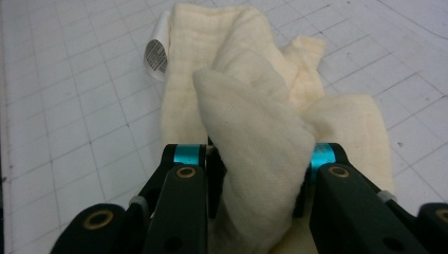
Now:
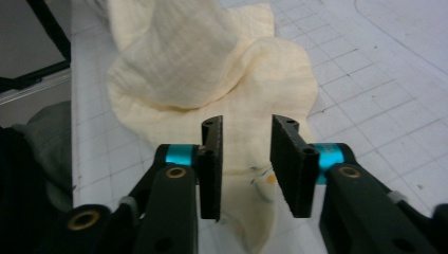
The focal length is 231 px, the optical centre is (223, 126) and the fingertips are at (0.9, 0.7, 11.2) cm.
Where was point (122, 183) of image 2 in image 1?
[66, 169]
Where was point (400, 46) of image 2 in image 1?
[374, 0]
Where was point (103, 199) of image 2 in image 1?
[40, 190]
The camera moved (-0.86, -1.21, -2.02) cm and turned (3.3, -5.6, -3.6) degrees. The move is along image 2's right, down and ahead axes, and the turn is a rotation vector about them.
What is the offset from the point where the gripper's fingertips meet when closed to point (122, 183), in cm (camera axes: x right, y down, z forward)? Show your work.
Same point in image 1: (66, 169)
Lens distortion: small
With the camera's turn undone = (66, 169) rotated by (-3.3, 5.6, 3.6) degrees = (93, 171)
Shift in x = 93 - 122 = -29 px
Pixels from centre = 93 - 223 = -130 px
Depth = (focal length × move right - pixels from centre × move ahead) / shift = (231 × (-0.86) - (-130) × (-2.02)) / (-29) = (-198.66 - 262.6) / (-29) = -461.26 / (-29) = 15.9 cm
Right of the camera ≈ -7.1 cm
Down from the camera ≈ 4.0 cm
From the fingertips = (right, down, depth) - fingertips = (-7.1, 4.0, 15.9) - (0.9, 0.7, 11.2) = (-8.0, 3.3, 4.7) cm
Is that point where the fingertips would close? no
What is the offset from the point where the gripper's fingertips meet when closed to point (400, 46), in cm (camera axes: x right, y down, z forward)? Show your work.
Same point in image 1: (374, 0)
Lens distortion: small
With the camera's turn undone = (374, 0) rotated by (-3.3, 5.6, 3.6) degrees = (411, 19)
Shift in y = 19 - 46 = -27 px
Pixels from centre = 19 - 126 = -107 px
Depth = (focal length × move down - pixels from centre × move ahead) / shift = (231 × (-1.21) - (-107) × (-2.02)) / (-27) = (-279.51 - 216.14) / (-27) = -495.65 / (-27) = 18.4 cm
Right of the camera ≈ 14.3 cm
Down from the camera ≈ -6.5 cm
From the fingertips = (right, down, depth) - fingertips = (14.3, -6.5, 18.4) - (0.9, 0.7, 11.2) = (13.4, -7.2, 7.2) cm
Is that point where the fingertips would close? no
